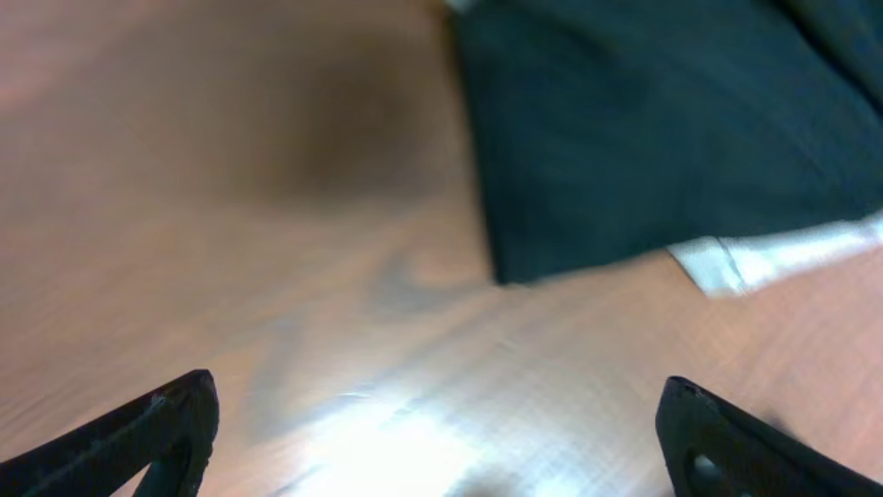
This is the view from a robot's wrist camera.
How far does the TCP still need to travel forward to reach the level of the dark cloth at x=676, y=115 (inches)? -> 6.4
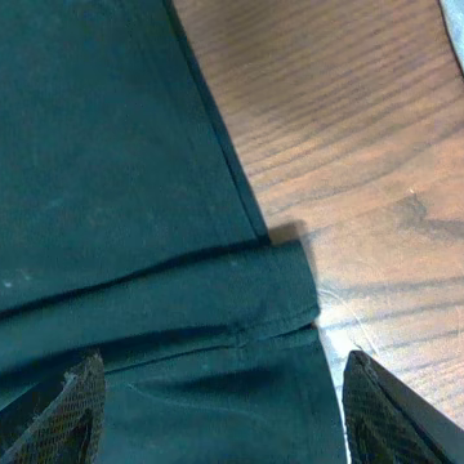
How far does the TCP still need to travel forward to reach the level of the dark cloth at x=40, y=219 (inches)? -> 5.4
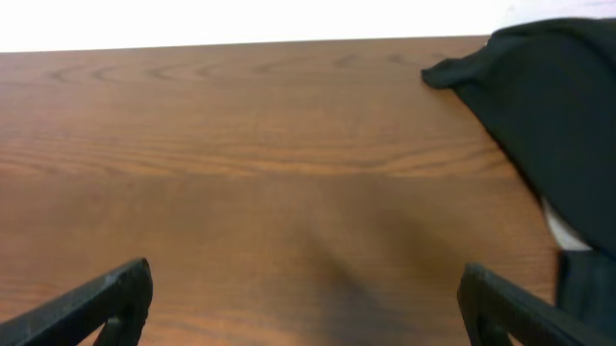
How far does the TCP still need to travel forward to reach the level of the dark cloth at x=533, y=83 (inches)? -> 11.9
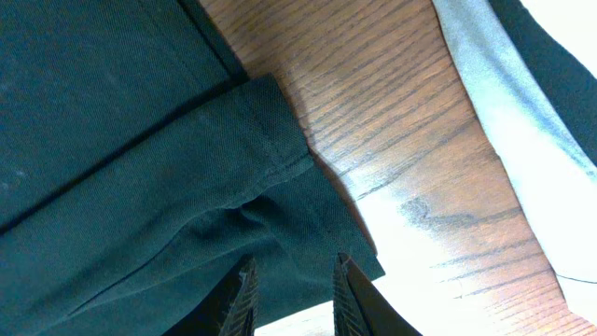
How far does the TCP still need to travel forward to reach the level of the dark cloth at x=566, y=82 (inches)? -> 2.0
